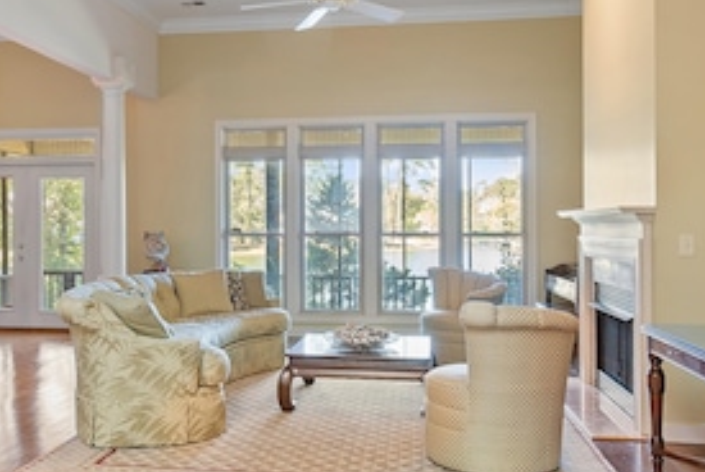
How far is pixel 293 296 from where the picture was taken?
336 inches

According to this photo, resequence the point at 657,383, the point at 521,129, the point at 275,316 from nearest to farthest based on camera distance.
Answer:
the point at 657,383 < the point at 275,316 < the point at 521,129

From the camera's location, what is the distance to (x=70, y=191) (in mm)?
8832

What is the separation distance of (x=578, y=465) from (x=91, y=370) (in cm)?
272

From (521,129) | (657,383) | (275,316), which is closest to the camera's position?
(657,383)

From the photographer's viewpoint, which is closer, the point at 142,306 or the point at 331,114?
the point at 142,306

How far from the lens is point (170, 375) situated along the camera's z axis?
13.9 feet

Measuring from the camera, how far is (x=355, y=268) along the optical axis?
8.50 m

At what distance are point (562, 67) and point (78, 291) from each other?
5.83 m

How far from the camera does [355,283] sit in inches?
334

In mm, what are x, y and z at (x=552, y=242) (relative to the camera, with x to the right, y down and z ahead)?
(2074, 67, 8205)

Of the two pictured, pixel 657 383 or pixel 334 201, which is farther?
pixel 334 201

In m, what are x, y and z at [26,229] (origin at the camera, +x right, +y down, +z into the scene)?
(-3.98, -0.08, 8.83)

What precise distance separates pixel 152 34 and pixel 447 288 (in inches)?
171

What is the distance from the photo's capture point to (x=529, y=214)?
8.26 metres

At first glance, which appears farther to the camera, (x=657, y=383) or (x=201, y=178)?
(x=201, y=178)

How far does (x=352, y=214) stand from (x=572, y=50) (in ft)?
9.52

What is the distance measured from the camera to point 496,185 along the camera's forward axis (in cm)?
836

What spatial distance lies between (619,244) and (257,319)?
2.92 meters

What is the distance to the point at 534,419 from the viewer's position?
3842 mm

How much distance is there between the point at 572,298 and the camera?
6.77 meters

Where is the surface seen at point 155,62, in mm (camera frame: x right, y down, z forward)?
(-2280, -1979, 8424)

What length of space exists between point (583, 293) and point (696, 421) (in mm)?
1690
